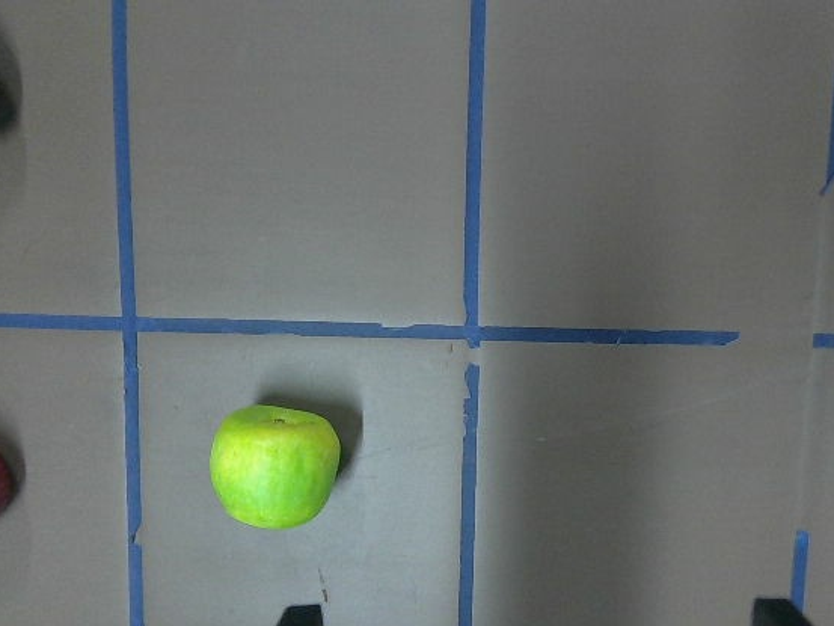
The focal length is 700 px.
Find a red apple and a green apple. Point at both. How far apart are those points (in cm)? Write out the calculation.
Red apple: pixel (3, 489), depth ≈ 48.4 cm
Green apple: pixel (275, 456), depth ≈ 42.3 cm
Gap across the image ≈ 20.9 cm
Depth gap = 48.4 - 42.3 = 6.1 cm
Distance = √(gap across the image² + depth gap²) = √(20.9² + 6.1²) = 21.8 cm
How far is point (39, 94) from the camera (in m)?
0.466
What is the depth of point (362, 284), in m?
0.480
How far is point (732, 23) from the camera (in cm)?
45.8
